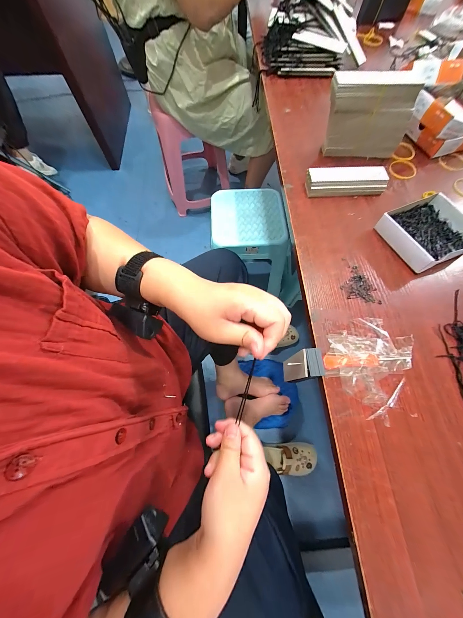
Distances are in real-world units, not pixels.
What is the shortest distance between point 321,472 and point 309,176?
1.02 m

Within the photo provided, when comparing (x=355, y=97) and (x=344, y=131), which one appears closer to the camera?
(x=355, y=97)

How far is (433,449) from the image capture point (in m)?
0.23

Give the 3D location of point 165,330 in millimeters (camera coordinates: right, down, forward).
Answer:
(-127, 42, 413)

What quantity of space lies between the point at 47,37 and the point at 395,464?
2128mm

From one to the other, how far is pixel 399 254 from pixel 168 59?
3.145 feet

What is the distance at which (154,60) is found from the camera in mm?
726

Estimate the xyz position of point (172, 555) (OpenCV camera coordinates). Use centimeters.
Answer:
(-5.7, 24.0, 21.1)

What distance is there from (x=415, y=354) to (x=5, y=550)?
1.263 ft

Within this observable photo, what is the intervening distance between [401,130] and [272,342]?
0.45 m

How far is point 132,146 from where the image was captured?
5.753 ft

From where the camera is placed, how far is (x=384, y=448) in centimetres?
22.7

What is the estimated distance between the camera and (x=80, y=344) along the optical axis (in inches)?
7.18

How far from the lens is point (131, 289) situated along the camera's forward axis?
262 mm

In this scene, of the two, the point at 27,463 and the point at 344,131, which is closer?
the point at 27,463

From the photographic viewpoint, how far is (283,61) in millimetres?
523

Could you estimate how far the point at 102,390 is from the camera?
187 mm

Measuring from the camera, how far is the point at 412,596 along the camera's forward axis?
0.18 meters

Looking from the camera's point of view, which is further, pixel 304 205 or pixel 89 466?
pixel 304 205

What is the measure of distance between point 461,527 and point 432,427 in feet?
0.27

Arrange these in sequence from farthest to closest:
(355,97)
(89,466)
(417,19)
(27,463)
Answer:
(417,19)
(355,97)
(89,466)
(27,463)

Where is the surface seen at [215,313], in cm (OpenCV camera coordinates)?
(-1.5, 0.5, 20.4)

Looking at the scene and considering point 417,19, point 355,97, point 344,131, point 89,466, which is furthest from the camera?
point 417,19
